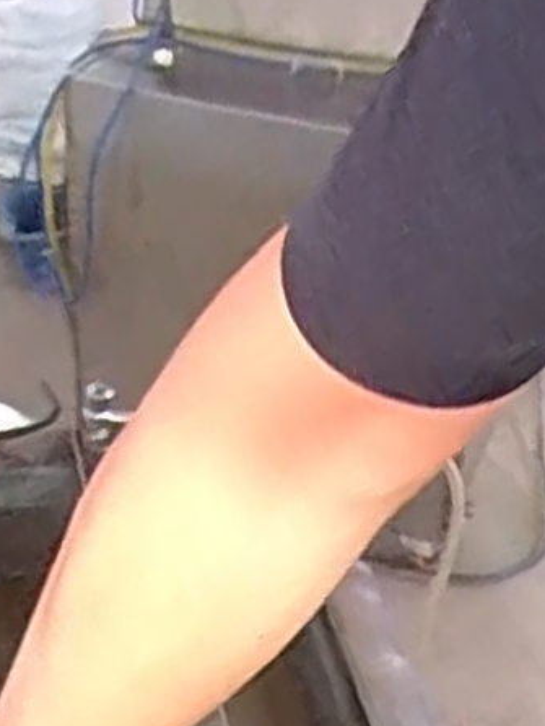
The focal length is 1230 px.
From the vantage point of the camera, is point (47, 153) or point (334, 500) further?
point (47, 153)

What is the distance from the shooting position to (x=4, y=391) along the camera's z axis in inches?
96.32

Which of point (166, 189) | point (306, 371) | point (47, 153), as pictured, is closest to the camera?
point (306, 371)

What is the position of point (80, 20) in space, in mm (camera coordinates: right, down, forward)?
(-428, -758, 2824)

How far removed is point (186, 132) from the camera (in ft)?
5.627

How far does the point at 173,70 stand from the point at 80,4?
3.809ft

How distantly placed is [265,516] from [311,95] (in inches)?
54.16

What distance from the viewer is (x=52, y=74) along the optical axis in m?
2.760

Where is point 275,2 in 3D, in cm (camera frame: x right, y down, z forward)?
(0.5, -50.4, 178.6)

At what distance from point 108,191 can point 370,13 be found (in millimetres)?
445

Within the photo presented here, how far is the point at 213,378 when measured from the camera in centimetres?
40.1

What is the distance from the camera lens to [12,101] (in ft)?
9.082

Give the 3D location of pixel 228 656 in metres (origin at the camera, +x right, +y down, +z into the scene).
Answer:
(-0.016, 0.106, 0.436)

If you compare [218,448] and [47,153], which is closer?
[218,448]

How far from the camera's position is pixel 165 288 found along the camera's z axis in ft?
5.623

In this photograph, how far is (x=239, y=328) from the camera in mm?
399

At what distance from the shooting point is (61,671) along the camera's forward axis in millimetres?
424

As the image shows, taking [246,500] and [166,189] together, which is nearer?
[246,500]

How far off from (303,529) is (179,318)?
132.5 cm

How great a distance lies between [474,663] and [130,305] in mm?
758

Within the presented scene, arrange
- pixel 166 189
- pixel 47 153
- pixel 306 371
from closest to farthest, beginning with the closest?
1. pixel 306 371
2. pixel 166 189
3. pixel 47 153

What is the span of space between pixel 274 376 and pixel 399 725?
309 mm

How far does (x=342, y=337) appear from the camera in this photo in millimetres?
368
